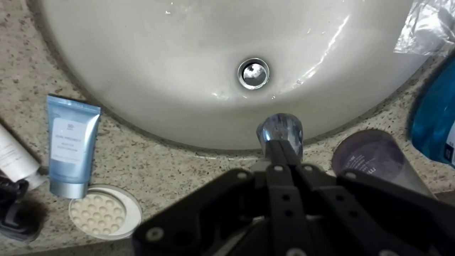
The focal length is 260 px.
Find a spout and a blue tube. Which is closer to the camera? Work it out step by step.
Spout: at (280, 127), depth ≈ 23.3 cm
Blue tube: at (73, 115), depth ≈ 27.4 cm
Compare the depths: 23.3 < 27.4
Answer: spout
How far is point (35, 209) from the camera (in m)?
0.348
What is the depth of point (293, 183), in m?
0.114
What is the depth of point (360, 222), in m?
0.084
